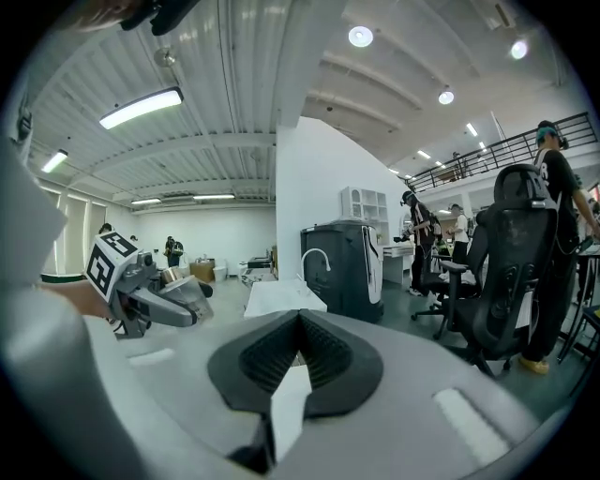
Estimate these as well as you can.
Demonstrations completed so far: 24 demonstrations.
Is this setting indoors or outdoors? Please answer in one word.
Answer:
Indoors
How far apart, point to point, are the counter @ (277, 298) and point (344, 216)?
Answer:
2.00 m
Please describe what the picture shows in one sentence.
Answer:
The picture shows a wide-angle view of a bright, white-walled room with a dark gripper in the foreground, a device bearing a black-and-white marker on the left, and several people and office chairs in the background.
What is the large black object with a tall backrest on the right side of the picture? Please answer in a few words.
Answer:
A black office chair
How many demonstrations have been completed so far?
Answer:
A total of 24 demonstrations have been completed so far.
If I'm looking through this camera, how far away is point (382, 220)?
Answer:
2.59 m
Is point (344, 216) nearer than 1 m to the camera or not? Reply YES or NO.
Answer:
NO
